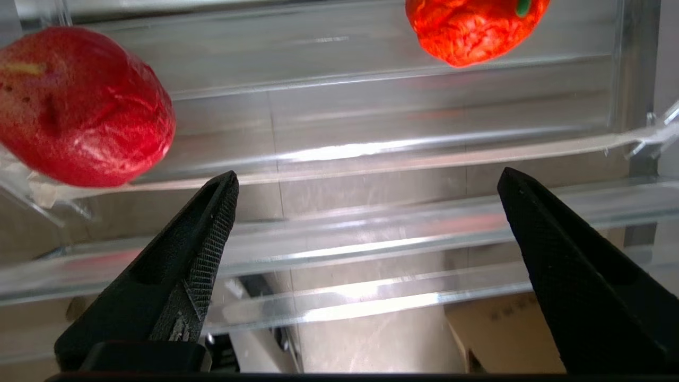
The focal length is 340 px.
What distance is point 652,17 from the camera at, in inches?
~10.6 in
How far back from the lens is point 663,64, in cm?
~26.1 cm
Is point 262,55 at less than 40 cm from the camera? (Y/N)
Y
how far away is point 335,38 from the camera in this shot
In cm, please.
~29.3 cm
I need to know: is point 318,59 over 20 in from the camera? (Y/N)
N
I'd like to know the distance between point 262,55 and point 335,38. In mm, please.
~62 mm
